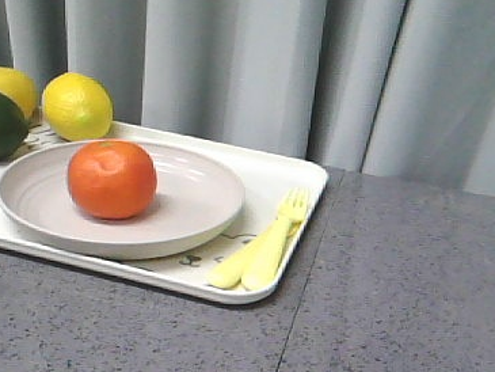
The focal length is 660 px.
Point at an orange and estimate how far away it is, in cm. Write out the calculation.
Location: (111, 173)
Edges: (68, 179), (156, 179)
Span in the image = 156 - 68 = 88 px
Real span ~ 6.8 cm
Depth = focal length * real span / span in the image = 660 * 6.8 / 88 = 51.0 cm
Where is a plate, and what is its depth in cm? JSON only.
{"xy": [198, 200], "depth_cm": 58.7}
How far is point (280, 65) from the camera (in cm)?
64.0
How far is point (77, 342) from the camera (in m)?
0.408
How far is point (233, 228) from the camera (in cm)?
55.6
